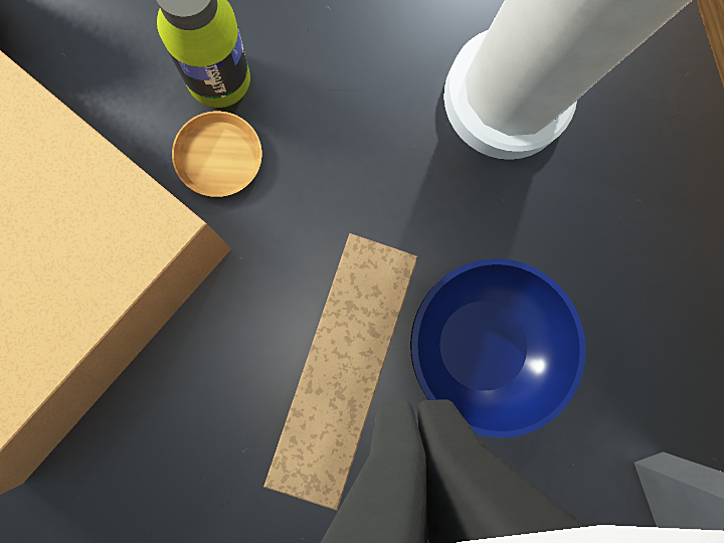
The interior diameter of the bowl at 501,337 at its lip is 10.2 centimetres.
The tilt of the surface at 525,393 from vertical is 48°.
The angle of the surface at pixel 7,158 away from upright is 90°.
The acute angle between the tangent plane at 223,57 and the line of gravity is 0°.
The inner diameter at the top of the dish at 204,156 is 5.6 centimetres.
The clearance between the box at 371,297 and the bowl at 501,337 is 1.4 centimetres.
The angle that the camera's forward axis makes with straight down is 8°.
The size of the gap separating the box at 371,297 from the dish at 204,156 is 7.6 centimetres.
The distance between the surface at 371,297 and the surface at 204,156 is 15.9 centimetres.
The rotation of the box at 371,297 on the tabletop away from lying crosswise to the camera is 72°.
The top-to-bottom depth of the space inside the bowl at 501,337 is 3.3 centimetres.
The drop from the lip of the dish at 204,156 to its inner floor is 0.7 centimetres.
